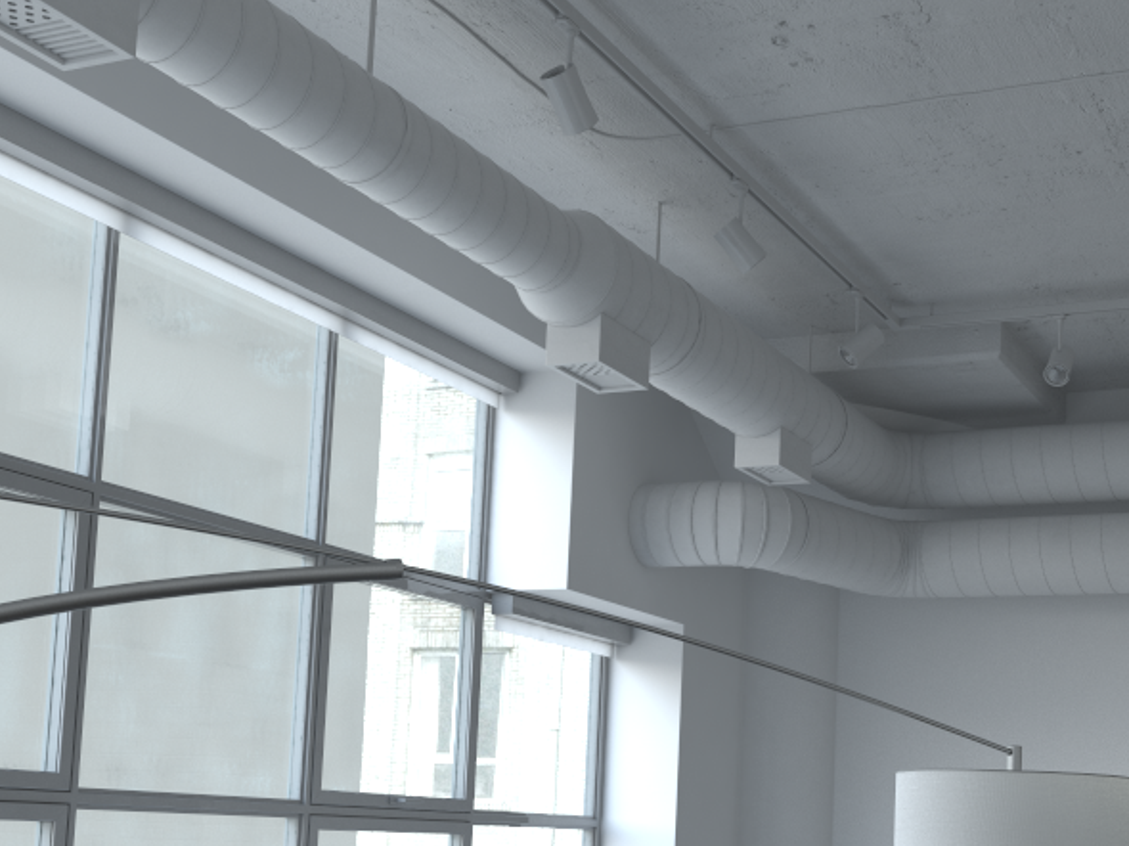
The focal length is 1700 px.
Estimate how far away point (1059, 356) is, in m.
5.700
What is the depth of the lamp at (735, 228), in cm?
469.9
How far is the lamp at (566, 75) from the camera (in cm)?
380.4
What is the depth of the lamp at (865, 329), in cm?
559.9
